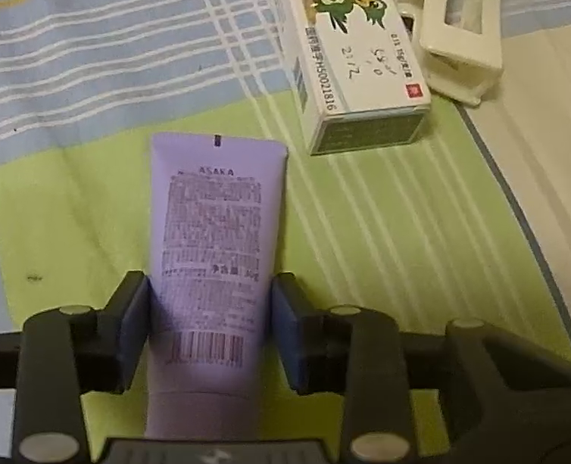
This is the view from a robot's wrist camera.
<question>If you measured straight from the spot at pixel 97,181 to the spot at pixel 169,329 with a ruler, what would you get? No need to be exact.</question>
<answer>Approximately 64 mm.</answer>
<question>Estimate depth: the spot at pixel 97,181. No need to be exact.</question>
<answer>Approximately 180 mm.</answer>
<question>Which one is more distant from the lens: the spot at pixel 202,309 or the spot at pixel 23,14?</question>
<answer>The spot at pixel 23,14.</answer>
